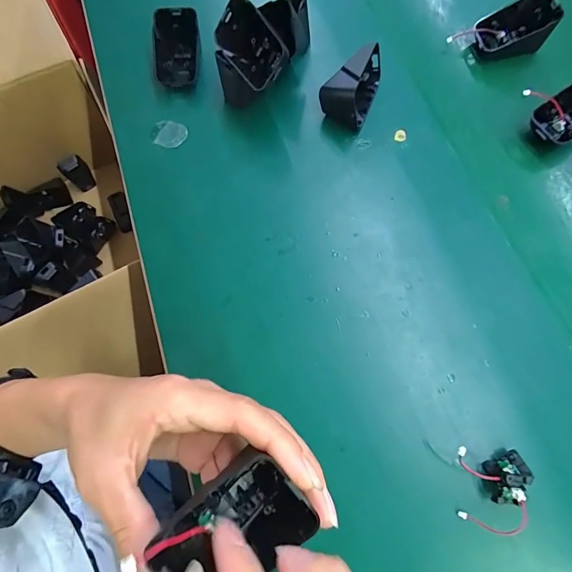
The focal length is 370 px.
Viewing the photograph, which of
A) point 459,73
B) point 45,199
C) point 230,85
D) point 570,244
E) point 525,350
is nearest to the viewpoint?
point 525,350

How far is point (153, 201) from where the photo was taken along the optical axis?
0.35 meters

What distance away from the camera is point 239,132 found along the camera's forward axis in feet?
1.18

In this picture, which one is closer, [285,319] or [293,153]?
[285,319]

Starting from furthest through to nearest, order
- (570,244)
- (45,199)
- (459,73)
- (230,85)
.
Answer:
(45,199), (459,73), (230,85), (570,244)

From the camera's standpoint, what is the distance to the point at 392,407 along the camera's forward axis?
268 millimetres

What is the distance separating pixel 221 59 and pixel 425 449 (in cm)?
36.5

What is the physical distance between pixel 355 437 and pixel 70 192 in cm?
70.1

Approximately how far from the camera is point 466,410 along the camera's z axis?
0.876 ft

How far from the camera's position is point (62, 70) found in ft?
1.77

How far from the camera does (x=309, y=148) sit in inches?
13.86

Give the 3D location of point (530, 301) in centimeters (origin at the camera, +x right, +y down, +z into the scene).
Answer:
(19.6, 1.2, 29.3)

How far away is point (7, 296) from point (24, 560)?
460 mm

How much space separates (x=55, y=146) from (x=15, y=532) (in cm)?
59.4

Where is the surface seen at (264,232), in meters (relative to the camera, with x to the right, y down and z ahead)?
(-0.019, -0.047, 0.323)

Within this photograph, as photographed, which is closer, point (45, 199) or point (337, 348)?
point (337, 348)

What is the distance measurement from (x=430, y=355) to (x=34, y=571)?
1.112 ft

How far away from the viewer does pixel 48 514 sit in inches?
11.65

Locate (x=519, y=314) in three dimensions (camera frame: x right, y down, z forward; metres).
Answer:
(0.184, 0.023, 0.288)

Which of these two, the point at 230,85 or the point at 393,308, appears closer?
the point at 393,308

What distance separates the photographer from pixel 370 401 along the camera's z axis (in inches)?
10.70

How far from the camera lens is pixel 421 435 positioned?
26.1cm

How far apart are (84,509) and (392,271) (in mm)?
342
